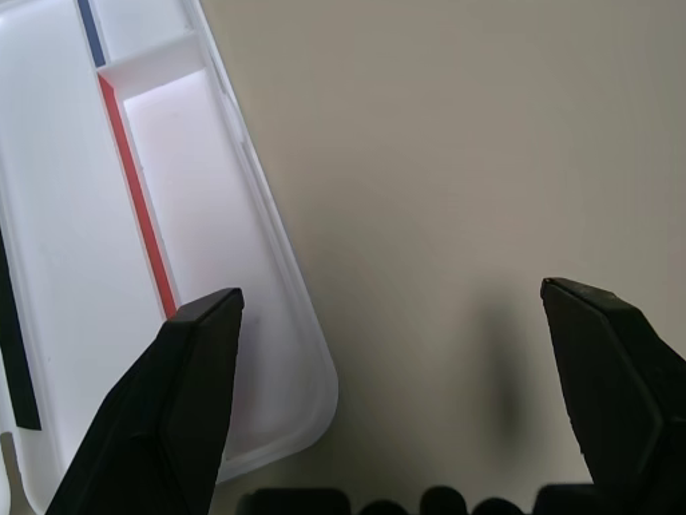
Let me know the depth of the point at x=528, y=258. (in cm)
15.1
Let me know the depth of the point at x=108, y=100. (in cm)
18.0
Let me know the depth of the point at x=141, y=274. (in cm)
16.2
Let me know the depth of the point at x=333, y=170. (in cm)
16.7
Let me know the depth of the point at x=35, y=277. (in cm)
16.4
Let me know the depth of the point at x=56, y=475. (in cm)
14.5
